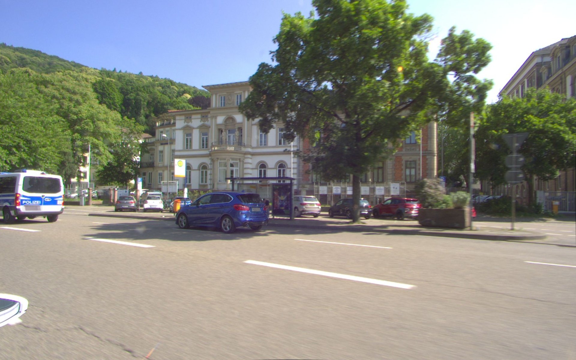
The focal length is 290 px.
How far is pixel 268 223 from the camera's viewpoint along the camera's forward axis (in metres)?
11.2

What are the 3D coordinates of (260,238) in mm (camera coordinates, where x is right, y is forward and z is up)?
(-909, 9559, -1663)

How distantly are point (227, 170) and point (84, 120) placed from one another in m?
29.5

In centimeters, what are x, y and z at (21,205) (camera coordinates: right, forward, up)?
(-1204, 1330, -84)

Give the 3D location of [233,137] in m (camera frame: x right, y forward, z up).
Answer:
(-7.03, 37.65, 5.88)

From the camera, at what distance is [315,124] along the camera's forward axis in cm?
1942

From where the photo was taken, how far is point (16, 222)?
13817 mm

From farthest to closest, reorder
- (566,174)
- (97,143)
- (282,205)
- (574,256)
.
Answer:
(97,143)
(566,174)
(282,205)
(574,256)

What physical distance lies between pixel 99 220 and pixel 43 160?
26478 mm

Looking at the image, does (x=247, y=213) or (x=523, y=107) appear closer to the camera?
(x=247, y=213)

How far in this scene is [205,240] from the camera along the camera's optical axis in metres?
9.06

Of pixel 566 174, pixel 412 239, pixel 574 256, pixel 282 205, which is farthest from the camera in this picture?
pixel 566 174

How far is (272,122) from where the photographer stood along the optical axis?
14332 mm

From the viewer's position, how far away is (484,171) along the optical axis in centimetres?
2482

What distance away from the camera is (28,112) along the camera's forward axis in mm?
32727

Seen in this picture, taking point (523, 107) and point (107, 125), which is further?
point (107, 125)

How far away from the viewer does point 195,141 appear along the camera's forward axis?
39334 mm

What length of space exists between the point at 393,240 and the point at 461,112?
6.60m

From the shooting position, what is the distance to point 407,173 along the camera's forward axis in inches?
1253

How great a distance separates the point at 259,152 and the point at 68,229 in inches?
1042

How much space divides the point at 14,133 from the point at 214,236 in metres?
31.1

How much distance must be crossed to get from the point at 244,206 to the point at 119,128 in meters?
55.9

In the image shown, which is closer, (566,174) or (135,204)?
(135,204)
